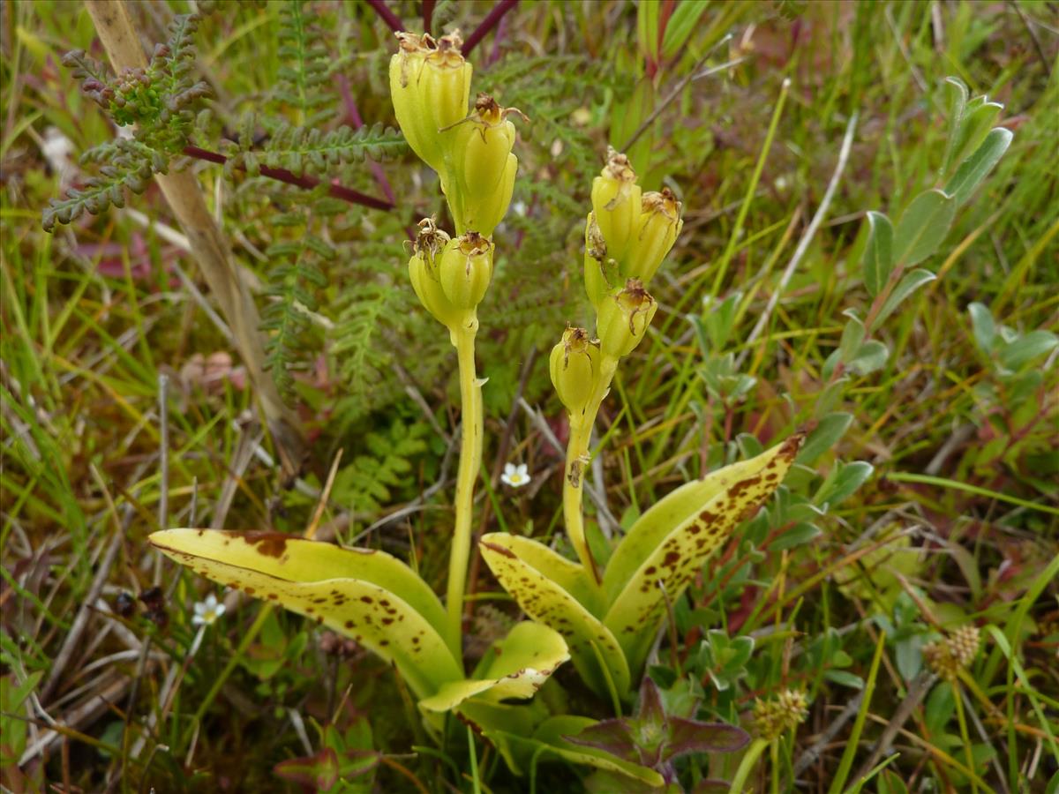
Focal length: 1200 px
which one closer to camera, the thick green stem at x=465, y=477 or the green seed pod at x=483, y=168?
(A) the green seed pod (B) the thick green stem
-> (A)
What's the camera depth reading for the feathery green foliage at x=141, y=109?
(A) 18 centimeters (B) 11 centimeters
-> (A)
How much farther than the yellow-green bud cluster at x=614, y=280 is the spot at pixel x=356, y=357 from the camera?
(A) 17 centimeters (B) 5 centimeters (C) 9 centimeters
-> (B)
I want to know how far the green leaf with brown spots at x=329, y=593 is from the green seed pod at x=483, y=168.
(A) 4 centimeters (B) 7 centimeters (C) 2 centimeters (D) 13 centimeters
-> (B)
Is the green leaf with brown spots at x=329, y=593 out past 8 centimeters from the camera?
(A) No (B) Yes
-> (B)
Give an estimate of the distance between the yellow-green bud cluster at x=614, y=280 and the spot at pixel x=304, y=647.
(A) 10 centimeters (B) 5 centimeters (C) 36 centimeters (D) 19 centimeters
-> (A)
How far does the spot at pixel x=552, y=513 lie from the point of view of this shot?
(A) 78 centimeters (B) 25 centimeters (C) 44 centimeters (D) 14 centimeters
-> (B)
Checking: how far is the spot at pixel x=304, y=647 from my camera right now?
(A) 13 centimeters (B) 22 centimeters (C) 39 centimeters (D) 68 centimeters
-> (B)
